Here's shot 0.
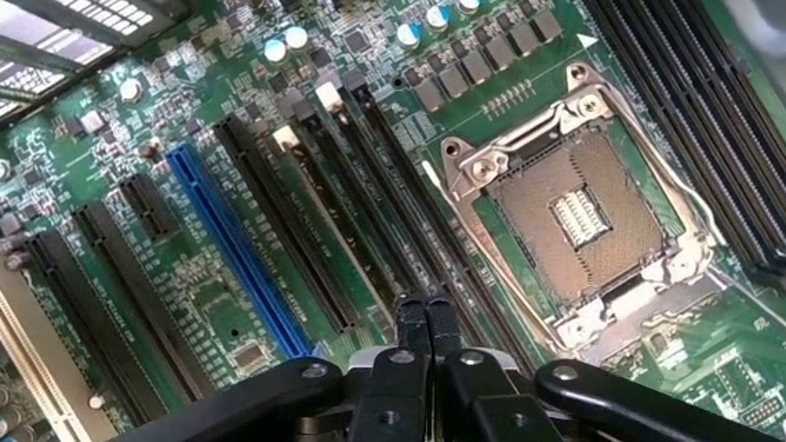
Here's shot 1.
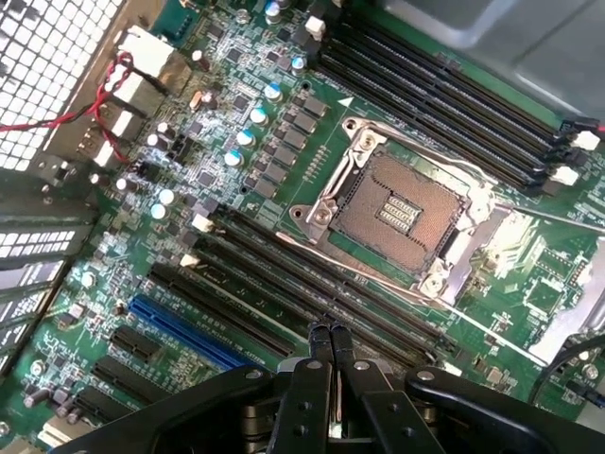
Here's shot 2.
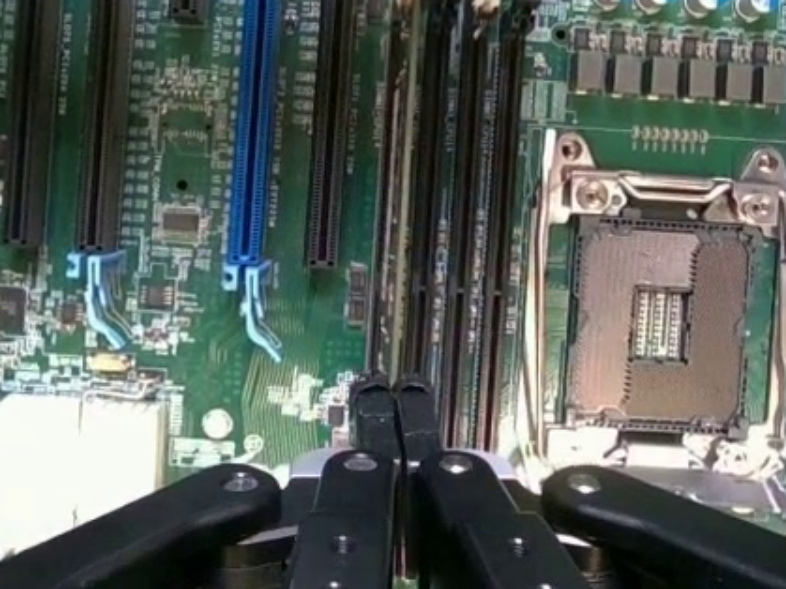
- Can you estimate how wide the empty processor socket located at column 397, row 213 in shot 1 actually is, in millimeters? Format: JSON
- {"estimate_mm": 59}
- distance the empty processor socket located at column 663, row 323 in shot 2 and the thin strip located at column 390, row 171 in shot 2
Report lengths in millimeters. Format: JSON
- {"estimate_mm": 87}
